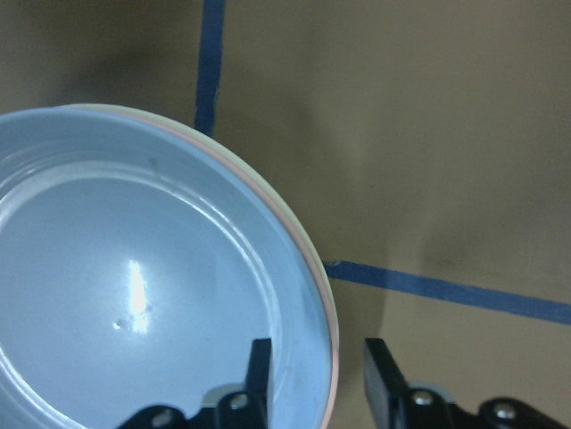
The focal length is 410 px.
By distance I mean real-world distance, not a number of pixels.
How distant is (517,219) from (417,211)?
0.134 feet

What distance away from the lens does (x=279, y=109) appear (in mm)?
179

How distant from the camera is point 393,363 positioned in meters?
0.135

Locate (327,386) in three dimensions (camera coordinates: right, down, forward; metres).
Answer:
(0.017, 0.072, 0.175)

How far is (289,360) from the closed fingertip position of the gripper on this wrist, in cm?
3.6

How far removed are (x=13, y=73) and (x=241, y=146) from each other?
115 millimetres

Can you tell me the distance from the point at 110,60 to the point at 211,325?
0.434ft

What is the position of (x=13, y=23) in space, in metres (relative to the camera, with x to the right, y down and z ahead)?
(-0.125, -0.087, 0.188)

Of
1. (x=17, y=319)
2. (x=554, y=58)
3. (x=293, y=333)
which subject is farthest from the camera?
(x=17, y=319)

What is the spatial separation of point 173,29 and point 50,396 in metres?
0.202

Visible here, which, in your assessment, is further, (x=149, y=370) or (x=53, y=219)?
(x=149, y=370)

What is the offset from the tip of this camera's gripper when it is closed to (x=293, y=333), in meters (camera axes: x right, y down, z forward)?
(-0.009, -0.003, 0.029)

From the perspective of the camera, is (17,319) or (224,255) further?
(17,319)

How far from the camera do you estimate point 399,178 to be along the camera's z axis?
0.179 metres

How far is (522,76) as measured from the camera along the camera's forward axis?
0.160m

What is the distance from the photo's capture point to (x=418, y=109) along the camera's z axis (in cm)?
17.0

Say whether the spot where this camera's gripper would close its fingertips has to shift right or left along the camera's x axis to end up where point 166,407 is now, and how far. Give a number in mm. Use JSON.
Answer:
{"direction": "left", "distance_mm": 43}

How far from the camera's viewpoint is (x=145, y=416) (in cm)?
10.4

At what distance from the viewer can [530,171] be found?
0.555ft

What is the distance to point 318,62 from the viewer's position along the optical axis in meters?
0.171

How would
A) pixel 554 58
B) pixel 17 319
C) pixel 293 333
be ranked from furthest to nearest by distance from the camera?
pixel 17 319 → pixel 293 333 → pixel 554 58

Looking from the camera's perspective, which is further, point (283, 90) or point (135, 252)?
point (135, 252)

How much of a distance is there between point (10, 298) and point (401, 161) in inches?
8.03

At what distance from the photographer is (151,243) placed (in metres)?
0.197

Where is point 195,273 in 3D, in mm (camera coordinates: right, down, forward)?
(-44, 28, 199)

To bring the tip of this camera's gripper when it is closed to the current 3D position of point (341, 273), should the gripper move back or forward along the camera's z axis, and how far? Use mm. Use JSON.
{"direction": "forward", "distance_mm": 35}

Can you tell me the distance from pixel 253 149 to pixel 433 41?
0.278 ft
